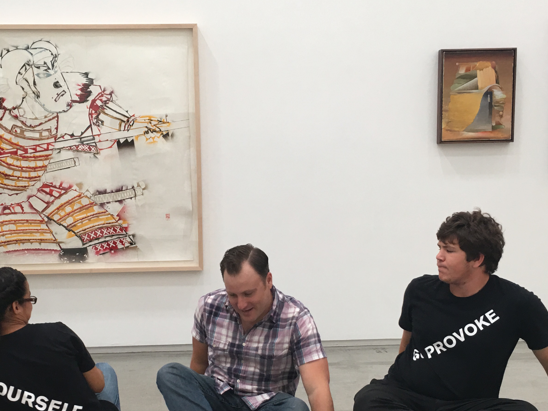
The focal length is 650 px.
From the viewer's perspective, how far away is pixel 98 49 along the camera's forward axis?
3897 mm

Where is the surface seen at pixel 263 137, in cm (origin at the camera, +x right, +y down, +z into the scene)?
(-7, -41, 403)

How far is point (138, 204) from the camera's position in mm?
3949

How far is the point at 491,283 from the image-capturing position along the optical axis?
2.34 metres

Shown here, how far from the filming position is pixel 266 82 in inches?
158

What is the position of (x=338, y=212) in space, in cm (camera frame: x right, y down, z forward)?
(40, 5, 408)

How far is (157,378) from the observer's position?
223cm

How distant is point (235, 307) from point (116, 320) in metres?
1.97

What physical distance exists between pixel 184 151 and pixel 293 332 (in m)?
1.94

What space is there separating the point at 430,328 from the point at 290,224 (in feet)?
5.92

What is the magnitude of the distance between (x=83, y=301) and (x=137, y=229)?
564 mm

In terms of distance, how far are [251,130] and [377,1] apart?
1076 millimetres

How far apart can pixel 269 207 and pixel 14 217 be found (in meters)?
1.55

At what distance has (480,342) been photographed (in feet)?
7.49

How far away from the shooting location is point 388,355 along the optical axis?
3924 mm

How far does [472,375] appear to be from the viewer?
90.1 inches

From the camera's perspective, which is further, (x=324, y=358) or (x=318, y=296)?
(x=318, y=296)

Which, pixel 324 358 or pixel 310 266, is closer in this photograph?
pixel 324 358

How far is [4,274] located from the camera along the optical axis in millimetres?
2033

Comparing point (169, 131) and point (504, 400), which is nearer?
point (504, 400)

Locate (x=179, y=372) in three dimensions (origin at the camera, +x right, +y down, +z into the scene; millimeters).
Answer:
(-331, 584, 2219)
